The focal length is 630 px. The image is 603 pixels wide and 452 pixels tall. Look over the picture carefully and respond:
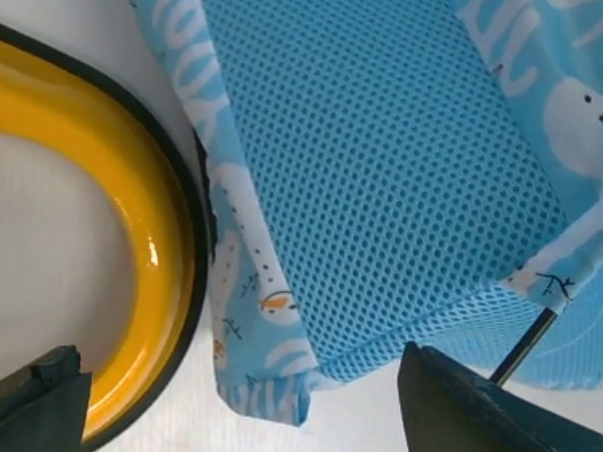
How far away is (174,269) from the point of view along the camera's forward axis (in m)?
0.30

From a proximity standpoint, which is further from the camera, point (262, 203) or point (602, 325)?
point (602, 325)

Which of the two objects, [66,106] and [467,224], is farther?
[66,106]

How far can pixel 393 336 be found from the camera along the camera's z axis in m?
0.21

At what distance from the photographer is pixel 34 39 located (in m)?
0.30

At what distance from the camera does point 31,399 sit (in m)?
0.10

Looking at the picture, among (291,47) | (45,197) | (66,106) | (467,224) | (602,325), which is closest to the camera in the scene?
(467,224)

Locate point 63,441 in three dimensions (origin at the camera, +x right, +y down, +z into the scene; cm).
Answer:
(-4.8, 4.3, 12.1)

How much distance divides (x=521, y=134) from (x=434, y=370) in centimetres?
11.4

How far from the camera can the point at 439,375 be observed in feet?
0.40

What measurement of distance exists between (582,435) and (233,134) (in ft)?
0.52

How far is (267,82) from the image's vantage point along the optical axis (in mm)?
225

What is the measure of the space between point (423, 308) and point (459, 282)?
1.4 centimetres

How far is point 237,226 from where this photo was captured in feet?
0.74

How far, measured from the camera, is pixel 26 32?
0.30 m

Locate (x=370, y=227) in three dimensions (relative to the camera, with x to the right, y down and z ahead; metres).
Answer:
(0.023, 0.001, 0.212)

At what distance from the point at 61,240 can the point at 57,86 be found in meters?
0.07

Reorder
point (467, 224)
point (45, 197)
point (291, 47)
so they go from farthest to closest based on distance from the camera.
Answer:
point (45, 197) > point (291, 47) > point (467, 224)

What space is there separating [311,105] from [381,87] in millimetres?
25

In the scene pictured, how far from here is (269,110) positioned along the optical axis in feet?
0.73

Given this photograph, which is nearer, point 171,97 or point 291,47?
point 291,47

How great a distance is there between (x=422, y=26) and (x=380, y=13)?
0.61 inches

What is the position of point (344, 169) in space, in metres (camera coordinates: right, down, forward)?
(0.014, -0.019, 0.217)
